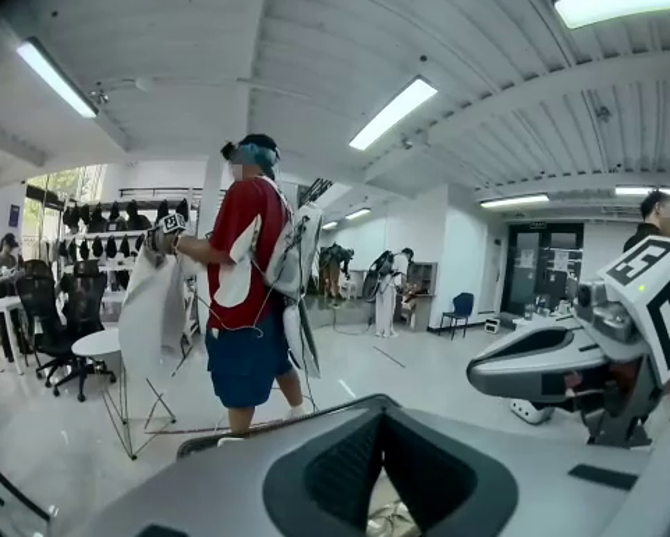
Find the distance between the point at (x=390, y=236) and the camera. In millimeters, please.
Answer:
4556 millimeters, roughly.
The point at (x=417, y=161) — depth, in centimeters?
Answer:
294.6 centimeters or so.
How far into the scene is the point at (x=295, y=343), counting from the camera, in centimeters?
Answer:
87.9 centimeters, roughly.
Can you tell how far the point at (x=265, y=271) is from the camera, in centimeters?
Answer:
The point at (x=265, y=271) sits about 86.2 centimeters away.
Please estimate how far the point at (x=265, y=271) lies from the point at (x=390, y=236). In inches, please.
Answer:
roughly 159.7 inches
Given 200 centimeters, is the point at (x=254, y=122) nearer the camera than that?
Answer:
No
